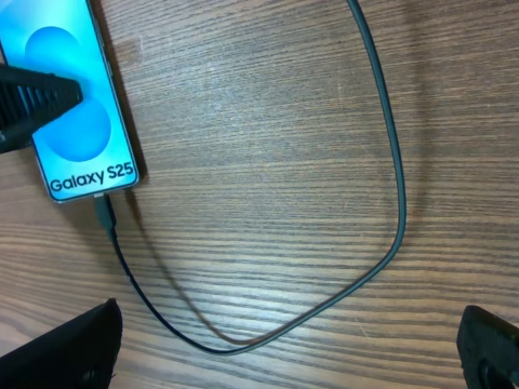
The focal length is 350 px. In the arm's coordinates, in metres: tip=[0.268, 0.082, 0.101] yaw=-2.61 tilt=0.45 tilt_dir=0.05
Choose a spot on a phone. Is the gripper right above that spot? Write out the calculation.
Phone: at (47, 30)
Spot straight below the gripper: (370, 213)
Gap right in the image ≈ -0.230 m
Gap up in the image ≈ 0.112 m
Image right, in the arm's axes = (cos(yaw), sin(yaw)) = (cos(-2.61), sin(-2.61)) = (-0.862, -0.507)
Image up, in the arm's axes = (-sin(yaw), cos(yaw)) = (0.507, -0.862)
Move = gap right × image right + gap up × image up = -0.230 × (-0.862, -0.507) + 0.112 × (0.507, -0.862) = (0.255, 0.020) m
New position = tip + move = (0.268, 0.082) + (0.255, 0.020) = (0.523, 0.102) m
Distance to move = √(0.255² + 0.020²) = 0.256 m
Lined up (within 0.02 m)? 0.256 ≥ 0.02, so no
